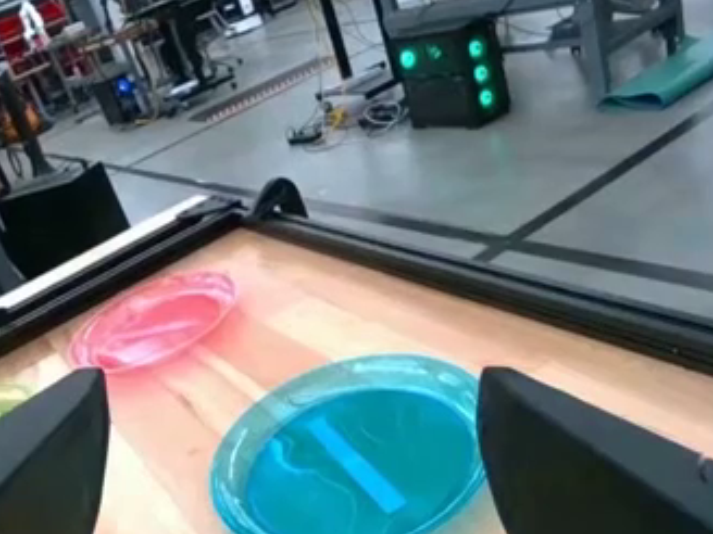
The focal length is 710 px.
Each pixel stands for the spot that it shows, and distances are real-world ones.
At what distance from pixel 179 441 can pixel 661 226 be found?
2.109 metres

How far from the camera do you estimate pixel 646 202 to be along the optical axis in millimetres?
2440

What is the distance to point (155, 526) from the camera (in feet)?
1.219

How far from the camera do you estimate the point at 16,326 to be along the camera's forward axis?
2.133 feet

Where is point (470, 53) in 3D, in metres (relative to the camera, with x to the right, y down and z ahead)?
(0.511, -1.002, 3.492)

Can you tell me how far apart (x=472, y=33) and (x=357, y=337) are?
3.218 metres

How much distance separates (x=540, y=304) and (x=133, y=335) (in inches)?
13.24

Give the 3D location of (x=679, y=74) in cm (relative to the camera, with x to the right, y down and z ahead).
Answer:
(132.1, -80.3, 327.7)

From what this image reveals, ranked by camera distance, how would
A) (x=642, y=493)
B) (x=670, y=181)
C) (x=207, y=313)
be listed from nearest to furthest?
(x=642, y=493), (x=207, y=313), (x=670, y=181)

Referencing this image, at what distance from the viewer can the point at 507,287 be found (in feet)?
1.583

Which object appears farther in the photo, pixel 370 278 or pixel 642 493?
pixel 370 278

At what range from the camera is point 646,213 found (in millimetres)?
2379

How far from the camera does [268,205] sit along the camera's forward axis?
75.8cm

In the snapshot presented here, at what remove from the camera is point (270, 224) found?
0.729 m

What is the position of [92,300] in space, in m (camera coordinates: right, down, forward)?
(-0.273, 0.034, 0.692)

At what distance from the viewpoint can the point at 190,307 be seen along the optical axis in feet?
2.020

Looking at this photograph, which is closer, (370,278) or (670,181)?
(370,278)

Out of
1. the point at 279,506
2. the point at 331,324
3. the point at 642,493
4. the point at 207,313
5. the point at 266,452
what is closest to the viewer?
the point at 642,493

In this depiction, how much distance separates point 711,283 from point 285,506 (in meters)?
1.836

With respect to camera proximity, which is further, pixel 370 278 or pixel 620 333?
pixel 370 278

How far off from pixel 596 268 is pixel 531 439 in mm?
2159

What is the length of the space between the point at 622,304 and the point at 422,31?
11.085ft

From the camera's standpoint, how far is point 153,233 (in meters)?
0.793
